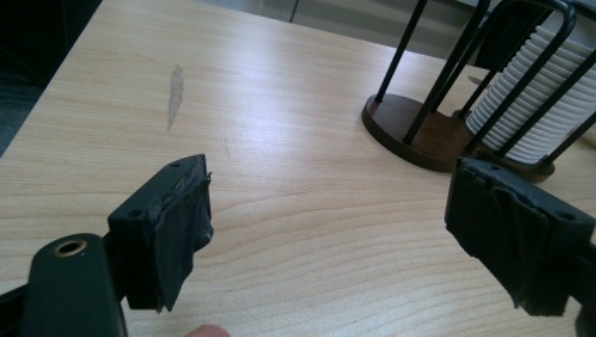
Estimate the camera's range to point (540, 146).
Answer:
10.6 in
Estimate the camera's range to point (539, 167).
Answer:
11.2 in
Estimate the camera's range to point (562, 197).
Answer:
11.1 in
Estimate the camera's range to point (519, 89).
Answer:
9.0 in
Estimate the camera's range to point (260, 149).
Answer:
8.0 in
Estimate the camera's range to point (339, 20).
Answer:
60.8 in
